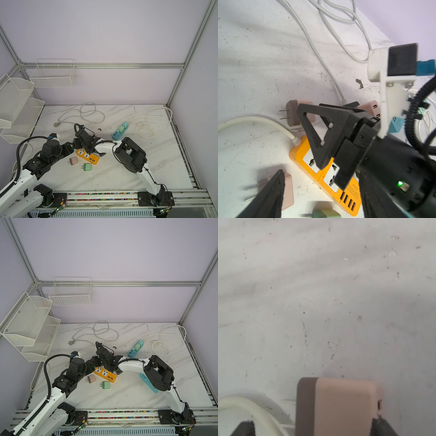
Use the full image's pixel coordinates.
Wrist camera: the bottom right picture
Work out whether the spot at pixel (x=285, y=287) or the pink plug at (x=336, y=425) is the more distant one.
the spot at pixel (x=285, y=287)
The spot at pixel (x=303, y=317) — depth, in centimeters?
17 cm
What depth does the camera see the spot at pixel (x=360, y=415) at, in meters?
0.12 m
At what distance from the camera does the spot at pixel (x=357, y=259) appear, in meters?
0.16 m
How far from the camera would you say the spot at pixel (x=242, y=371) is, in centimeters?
19 cm
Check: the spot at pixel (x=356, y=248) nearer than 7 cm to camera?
no
